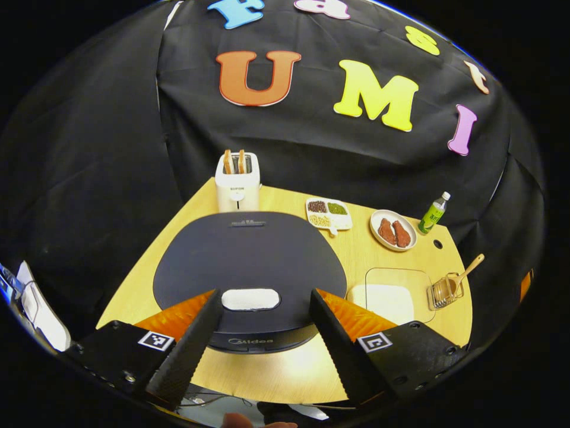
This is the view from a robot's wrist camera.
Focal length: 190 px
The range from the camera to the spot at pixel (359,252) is 48.9 cm.
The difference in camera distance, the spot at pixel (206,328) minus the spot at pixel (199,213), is -45.3 cm.
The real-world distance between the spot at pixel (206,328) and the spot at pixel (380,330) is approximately 10.8 cm.
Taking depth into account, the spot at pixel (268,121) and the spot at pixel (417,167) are 66.5 cm apart.
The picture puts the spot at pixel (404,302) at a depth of 33.6 cm.
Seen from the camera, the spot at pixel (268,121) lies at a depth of 62.7 cm.
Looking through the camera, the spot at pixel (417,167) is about 66.8 cm away.
